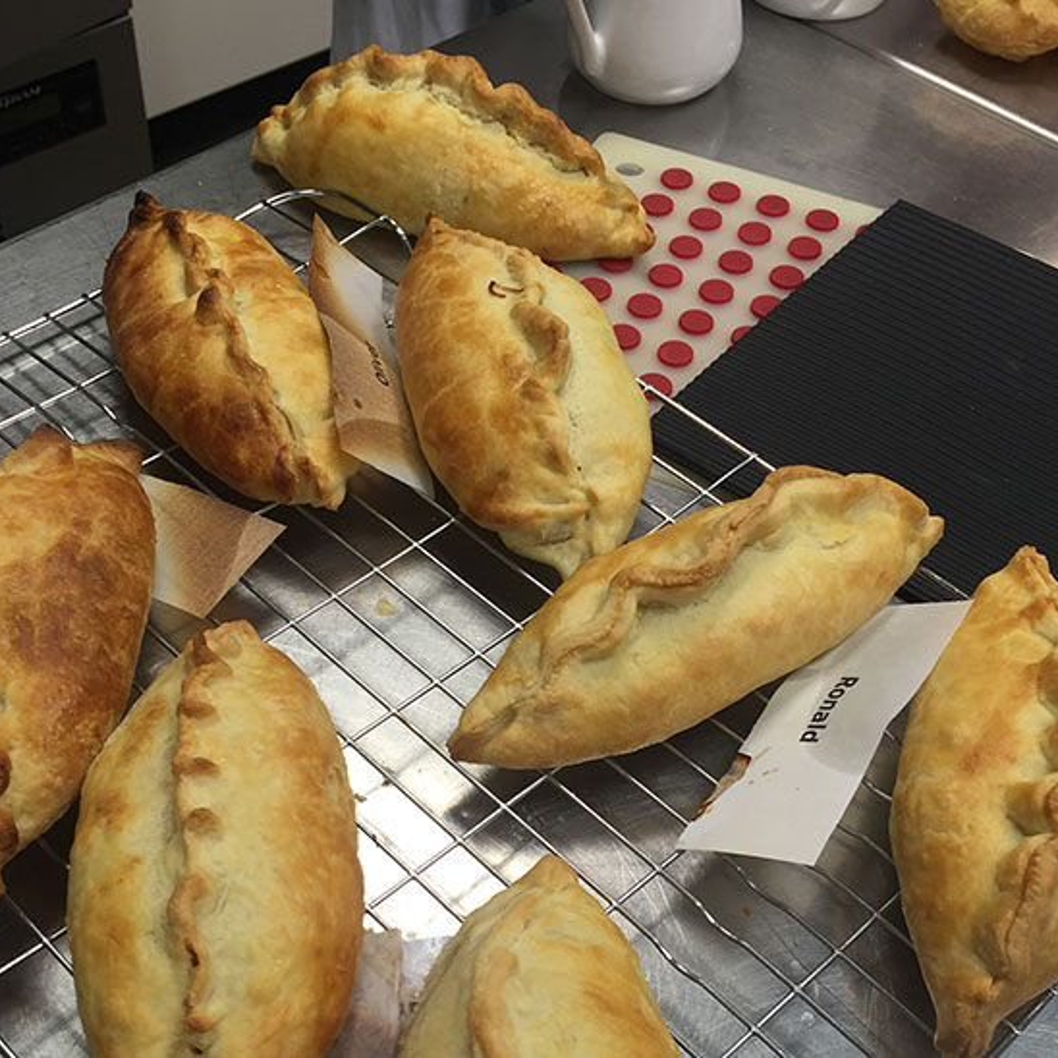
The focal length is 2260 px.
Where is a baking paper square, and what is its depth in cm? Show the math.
Location: (821, 738)
Edges: (724, 850), (937, 603)
Apparent span = sqrt((937 - 724)^2 + (850 - 603)^2) = 326 px
Actual span ≈ 11.9 cm
Depth = focal length * actual span / apparent span = 2260 * 11.9 / 326 = 82.5 cm
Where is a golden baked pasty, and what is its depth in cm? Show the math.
Location: (696, 618)
Edges: (448, 746), (919, 502)
Apparent span = sqrt((919 - 448)^2 + (746 - 502)^2) = 530 px
Actual span ≈ 19.6 cm
Depth = focal length * actual span / apparent span = 2260 * 19.6 / 530 = 83.6 cm
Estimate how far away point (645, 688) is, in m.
0.821
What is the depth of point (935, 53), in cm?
121.3
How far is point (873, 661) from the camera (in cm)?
85.0
